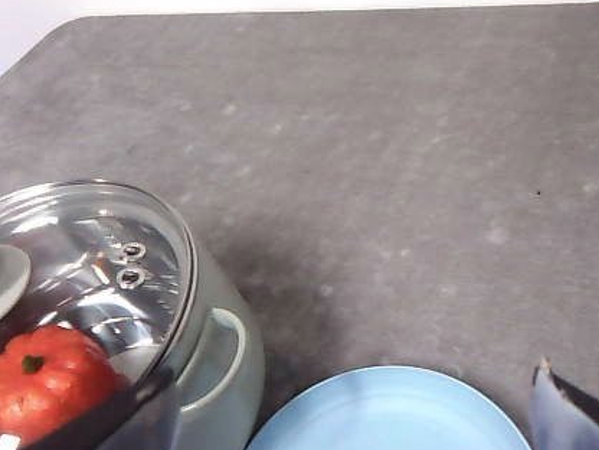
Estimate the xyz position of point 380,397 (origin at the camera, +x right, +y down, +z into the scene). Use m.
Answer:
(0.055, 0.117, 0.432)

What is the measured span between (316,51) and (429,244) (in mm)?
353

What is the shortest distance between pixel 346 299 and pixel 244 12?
1.777ft

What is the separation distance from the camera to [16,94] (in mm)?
942

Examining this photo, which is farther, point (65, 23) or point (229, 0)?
point (65, 23)

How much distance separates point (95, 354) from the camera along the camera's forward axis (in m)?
0.437

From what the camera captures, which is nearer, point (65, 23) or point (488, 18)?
point (488, 18)

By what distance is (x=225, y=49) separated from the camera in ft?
2.809

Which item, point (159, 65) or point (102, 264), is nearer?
point (102, 264)

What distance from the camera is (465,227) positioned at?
0.527 meters

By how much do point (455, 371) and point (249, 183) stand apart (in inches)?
11.81

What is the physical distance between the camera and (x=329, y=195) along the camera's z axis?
0.606 m

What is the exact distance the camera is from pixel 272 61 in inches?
31.49

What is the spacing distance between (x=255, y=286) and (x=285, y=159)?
161 millimetres

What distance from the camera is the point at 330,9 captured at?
2.781ft

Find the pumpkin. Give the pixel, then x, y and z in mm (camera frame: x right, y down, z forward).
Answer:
(46,380), at (-155, 96, 414)

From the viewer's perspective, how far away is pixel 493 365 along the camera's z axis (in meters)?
0.434

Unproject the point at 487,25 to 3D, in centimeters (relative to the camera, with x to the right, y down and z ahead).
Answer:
(20.7, -21.9, 71.3)
